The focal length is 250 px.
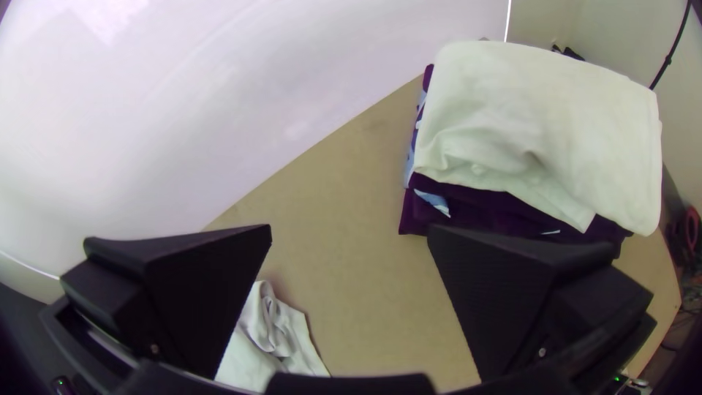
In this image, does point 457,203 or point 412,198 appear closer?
point 457,203

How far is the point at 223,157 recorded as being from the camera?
491 millimetres

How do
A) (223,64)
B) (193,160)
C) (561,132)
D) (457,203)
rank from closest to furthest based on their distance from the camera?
(561,132) < (457,203) < (223,64) < (193,160)

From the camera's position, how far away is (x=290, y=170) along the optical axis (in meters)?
0.422

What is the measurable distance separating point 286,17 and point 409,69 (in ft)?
1.077

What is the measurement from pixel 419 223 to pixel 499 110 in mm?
165

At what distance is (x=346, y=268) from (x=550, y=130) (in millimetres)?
293

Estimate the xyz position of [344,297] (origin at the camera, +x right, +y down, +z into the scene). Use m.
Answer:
(-0.010, 0.176, 0.309)

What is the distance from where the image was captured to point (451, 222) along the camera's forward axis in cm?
26.1

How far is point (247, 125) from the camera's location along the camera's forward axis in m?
0.468

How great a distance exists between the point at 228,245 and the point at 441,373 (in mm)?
323

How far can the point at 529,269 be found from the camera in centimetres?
4.4

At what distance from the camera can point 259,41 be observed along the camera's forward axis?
356 mm

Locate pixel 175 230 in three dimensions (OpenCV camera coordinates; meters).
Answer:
(-0.490, 0.173, 0.556)

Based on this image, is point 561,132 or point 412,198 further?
point 412,198

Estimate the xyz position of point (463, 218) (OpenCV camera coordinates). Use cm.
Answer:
(12.2, 5.5, 25.3)

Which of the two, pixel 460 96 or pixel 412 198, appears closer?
pixel 460 96

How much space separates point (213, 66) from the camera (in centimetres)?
34.5

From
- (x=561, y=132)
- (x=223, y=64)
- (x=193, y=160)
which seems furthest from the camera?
(x=193, y=160)

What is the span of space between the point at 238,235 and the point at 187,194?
0.554 metres

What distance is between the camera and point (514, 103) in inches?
7.33

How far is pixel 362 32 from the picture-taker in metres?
0.438

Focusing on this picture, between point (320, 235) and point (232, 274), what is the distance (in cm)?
29.3
